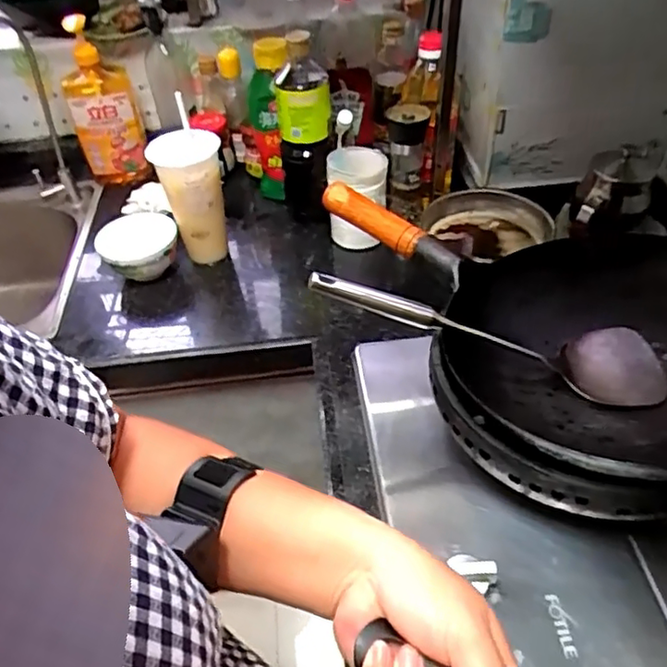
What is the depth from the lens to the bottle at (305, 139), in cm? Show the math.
Edges: (299, 59), (313, 221)
Real span across the line of sight ~ 23.9 cm
Span in the image = sqrt((313 - 299)**2 + (221 - 59)**2) = 163 px
Focal length ~ 610 px
Distance = focal length * real span / span in the image = 610 * 23.9 / 163 = 89.4 cm
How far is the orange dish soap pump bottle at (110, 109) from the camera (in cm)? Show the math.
Edges: (74, 14), (129, 183)
Real span across the line of sight ~ 29.5 cm
Span in the image = sqrt((129 - 74)**2 + (183 - 14)**2) = 178 px
Distance = focal length * real span / span in the image = 610 * 29.5 / 178 = 101.1 cm
